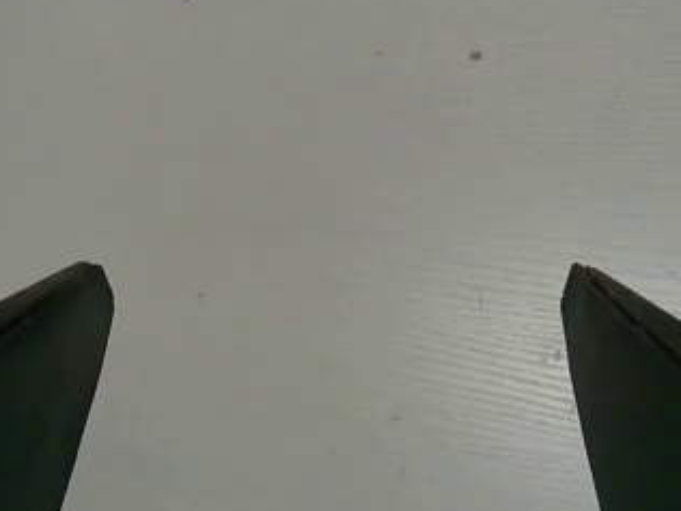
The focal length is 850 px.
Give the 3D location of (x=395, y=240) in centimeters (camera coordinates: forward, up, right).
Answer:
(40.3, 0.8, 2.6)

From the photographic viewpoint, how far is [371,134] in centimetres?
42.9

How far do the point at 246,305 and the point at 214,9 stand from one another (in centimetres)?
19.8

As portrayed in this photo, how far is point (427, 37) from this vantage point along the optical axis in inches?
17.07

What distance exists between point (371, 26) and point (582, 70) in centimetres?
12.3

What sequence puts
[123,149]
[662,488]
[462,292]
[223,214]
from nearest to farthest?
[662,488], [462,292], [223,214], [123,149]

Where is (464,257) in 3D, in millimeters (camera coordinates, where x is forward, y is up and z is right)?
(384, -1, 57)

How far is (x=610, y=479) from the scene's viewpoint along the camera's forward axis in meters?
0.124

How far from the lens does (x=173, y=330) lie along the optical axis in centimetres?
44.6

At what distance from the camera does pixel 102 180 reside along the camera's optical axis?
508 mm

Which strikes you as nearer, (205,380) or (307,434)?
(307,434)

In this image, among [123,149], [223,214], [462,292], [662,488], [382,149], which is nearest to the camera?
[662,488]

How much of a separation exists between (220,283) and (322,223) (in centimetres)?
6.3

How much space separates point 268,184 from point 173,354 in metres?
0.101

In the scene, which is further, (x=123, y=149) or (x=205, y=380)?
(x=123, y=149)

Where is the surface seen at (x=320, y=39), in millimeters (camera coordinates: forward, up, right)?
(466, 121, -11)

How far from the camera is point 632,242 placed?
352 mm

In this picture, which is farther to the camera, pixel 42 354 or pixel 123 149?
pixel 123 149

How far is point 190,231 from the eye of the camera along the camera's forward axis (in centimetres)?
46.3

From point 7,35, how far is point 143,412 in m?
0.321

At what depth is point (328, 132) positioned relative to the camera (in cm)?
44.3

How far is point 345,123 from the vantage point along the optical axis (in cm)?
44.0

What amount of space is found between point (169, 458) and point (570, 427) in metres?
0.195
